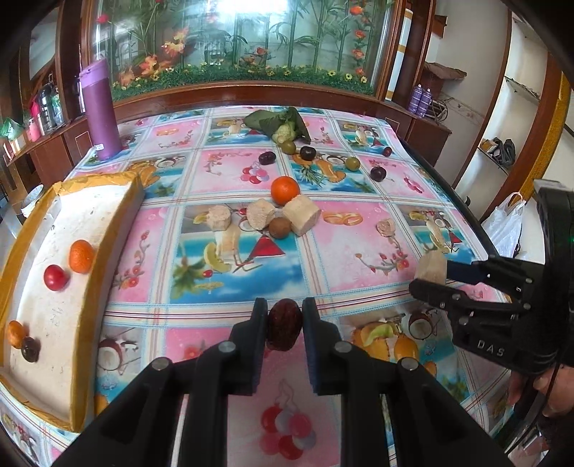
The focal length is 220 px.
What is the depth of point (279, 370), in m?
0.15
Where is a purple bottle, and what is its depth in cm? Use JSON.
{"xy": [415, 98], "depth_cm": 97.9}
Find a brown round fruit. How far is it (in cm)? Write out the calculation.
Position in the image: (280, 227)
Endpoints: (268, 228), (290, 228)
Span in the image = 290 - 268 = 22 px
Real span: about 2.2 cm
Depth = focal length * real span / span in the image = 220 * 2.2 / 22 = 22.0 cm
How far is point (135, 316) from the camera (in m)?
0.15
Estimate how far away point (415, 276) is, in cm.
16.9
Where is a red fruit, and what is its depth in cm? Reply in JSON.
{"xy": [269, 414], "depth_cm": 12.3}
